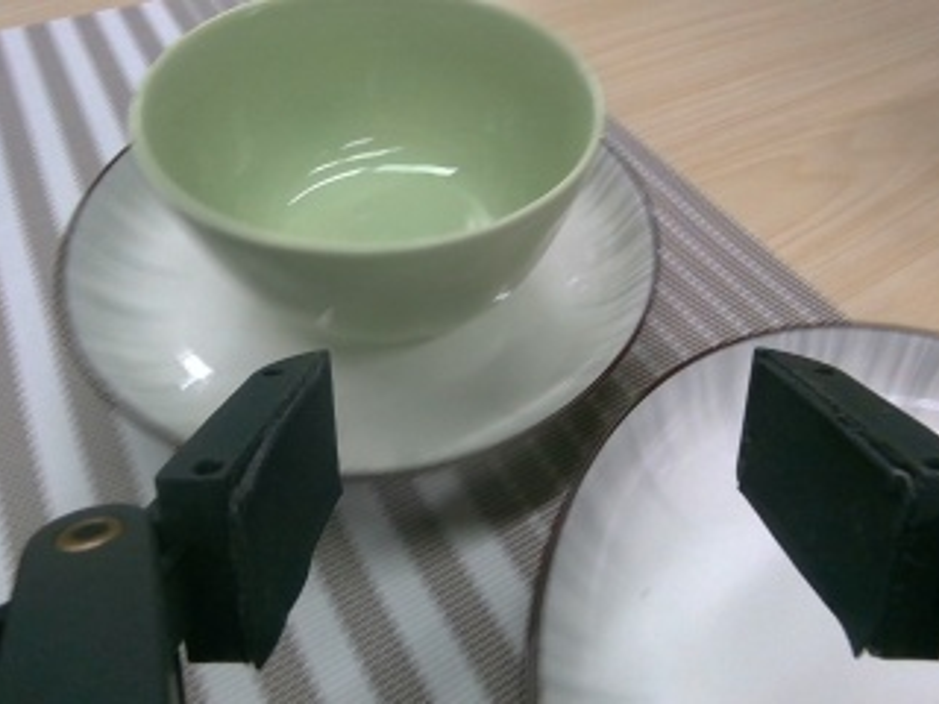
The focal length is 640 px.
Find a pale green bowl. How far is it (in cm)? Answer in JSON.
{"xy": [368, 133], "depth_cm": 22.4}
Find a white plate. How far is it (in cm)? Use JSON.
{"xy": [682, 617], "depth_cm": 15.4}
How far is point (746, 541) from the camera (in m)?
0.166
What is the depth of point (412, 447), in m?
0.176
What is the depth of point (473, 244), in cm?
14.3
